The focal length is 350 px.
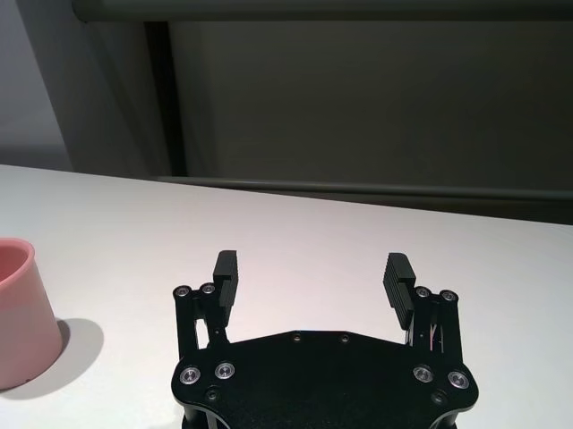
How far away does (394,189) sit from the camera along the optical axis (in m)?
0.78

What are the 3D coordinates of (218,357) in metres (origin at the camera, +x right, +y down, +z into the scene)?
(-0.022, 0.045, 0.113)

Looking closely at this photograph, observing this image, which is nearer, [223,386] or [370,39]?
[223,386]

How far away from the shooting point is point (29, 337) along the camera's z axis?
23.0cm

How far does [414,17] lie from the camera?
1.938 ft

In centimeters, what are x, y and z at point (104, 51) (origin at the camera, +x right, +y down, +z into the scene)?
(-37.3, -33.9, 70.7)

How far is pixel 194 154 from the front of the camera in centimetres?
100.1

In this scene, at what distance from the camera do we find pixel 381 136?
2.963 feet

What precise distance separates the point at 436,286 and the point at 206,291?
0.24m

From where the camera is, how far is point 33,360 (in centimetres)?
23.9

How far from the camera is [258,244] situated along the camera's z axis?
1.250 feet

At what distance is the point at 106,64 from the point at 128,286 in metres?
0.59

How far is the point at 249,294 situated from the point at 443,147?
771 mm

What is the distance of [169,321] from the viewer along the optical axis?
28.8 centimetres

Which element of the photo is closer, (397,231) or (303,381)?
(303,381)

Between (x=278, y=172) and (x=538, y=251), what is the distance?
70.4cm

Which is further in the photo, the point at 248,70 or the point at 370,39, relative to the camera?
the point at 248,70

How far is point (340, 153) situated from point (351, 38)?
10.80 inches

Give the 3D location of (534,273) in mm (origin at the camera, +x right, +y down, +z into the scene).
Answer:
(236, 53, 336)

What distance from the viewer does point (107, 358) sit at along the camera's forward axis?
10.12 inches

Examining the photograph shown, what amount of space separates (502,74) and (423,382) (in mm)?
913

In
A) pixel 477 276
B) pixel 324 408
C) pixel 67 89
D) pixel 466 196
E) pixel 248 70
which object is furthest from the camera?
pixel 248 70

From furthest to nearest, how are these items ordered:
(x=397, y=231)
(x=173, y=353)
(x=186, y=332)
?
1. (x=397, y=231)
2. (x=173, y=353)
3. (x=186, y=332)
